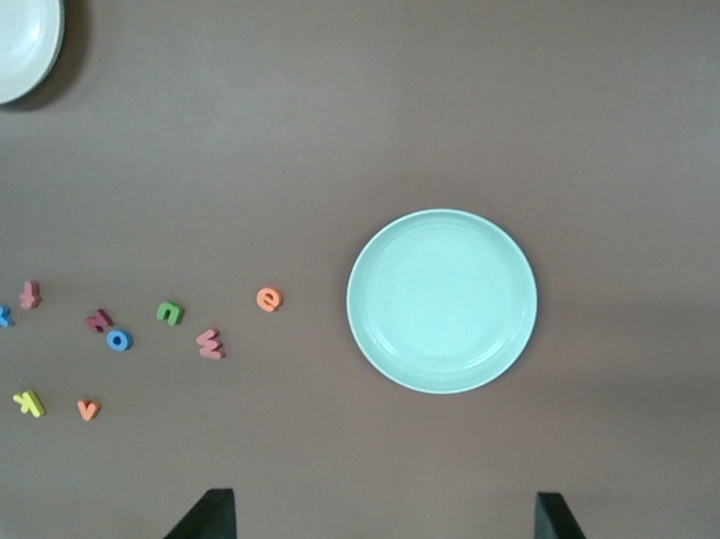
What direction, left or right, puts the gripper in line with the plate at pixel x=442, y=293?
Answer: Right.
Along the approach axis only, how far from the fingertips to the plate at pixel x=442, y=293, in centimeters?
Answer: 39.5 centimeters.
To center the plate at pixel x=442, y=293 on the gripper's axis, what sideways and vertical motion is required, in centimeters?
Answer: 3.4 centimeters right, then 4.2 centimeters up.
